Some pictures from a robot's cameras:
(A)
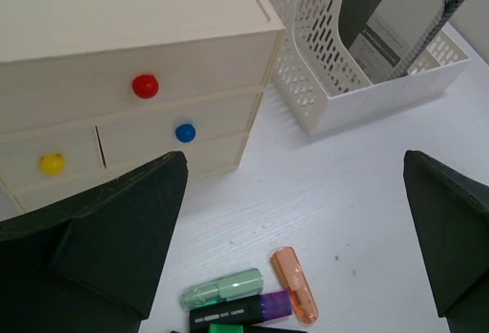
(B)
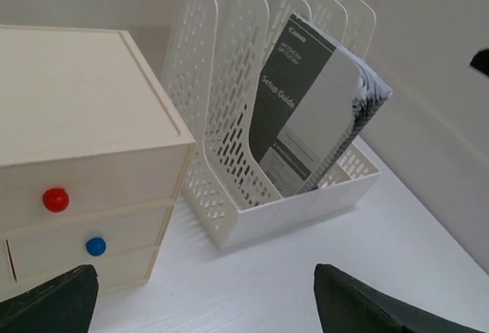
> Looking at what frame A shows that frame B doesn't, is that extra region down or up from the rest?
down
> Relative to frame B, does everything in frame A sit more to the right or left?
right
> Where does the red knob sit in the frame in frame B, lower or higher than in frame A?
lower
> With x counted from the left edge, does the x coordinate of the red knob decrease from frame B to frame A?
no
